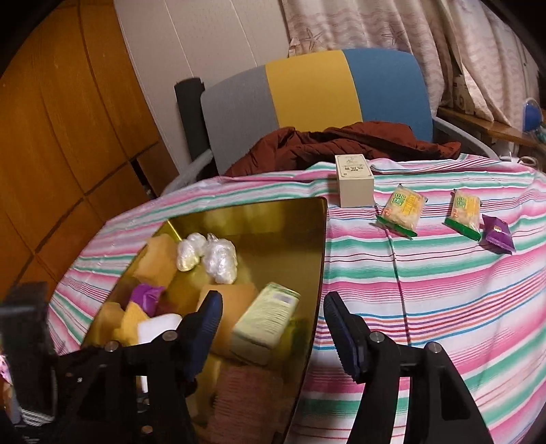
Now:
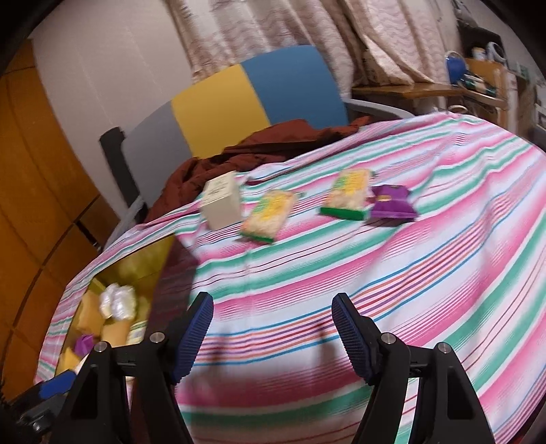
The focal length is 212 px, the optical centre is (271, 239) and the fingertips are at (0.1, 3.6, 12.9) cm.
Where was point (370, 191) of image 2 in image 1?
[481, 217]
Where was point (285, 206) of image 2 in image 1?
[418, 206]
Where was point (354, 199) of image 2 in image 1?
[473, 221]
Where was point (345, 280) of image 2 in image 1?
[471, 287]
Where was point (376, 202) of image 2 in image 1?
[491, 230]
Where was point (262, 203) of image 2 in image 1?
[398, 196]
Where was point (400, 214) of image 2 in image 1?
[504, 246]
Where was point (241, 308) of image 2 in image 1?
[392, 293]
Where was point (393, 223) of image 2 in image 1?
[496, 251]
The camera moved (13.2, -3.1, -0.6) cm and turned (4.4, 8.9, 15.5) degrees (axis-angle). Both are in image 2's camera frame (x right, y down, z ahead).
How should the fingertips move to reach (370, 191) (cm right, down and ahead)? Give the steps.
Same point in image 1: (481, 217)
Lens distortion: too large to triangulate
Estimated depth ≈ 25.9 cm
Right of the camera ≈ 13.4 cm
Down from the camera ≈ -6.6 cm
From the fingertips = (right, down, depth) − fingertips = (13.4, -6.6, 25.9) − (0.1, 3.6, 12.9) = (13.3, -10.2, 13.0) cm
Between the fingers? no
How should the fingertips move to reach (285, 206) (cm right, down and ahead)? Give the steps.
Same point in image 1: (418, 206)
Lens distortion: too large to triangulate
Estimated depth ≈ 28.2 cm
Right of the camera = (x − centre x) × depth ÷ focal length = (285 − 271) × 28.2 ÷ 212 = 1.9 cm
Down from the camera = (y − centre y) × depth ÷ focal length = (206 − 239) × 28.2 ÷ 212 = -4.4 cm
From the fingertips = (right, down, depth) − fingertips = (1.9, -4.4, 28.2) − (0.1, 3.6, 12.9) = (1.8, -8.0, 15.3) cm
Between the fingers? no
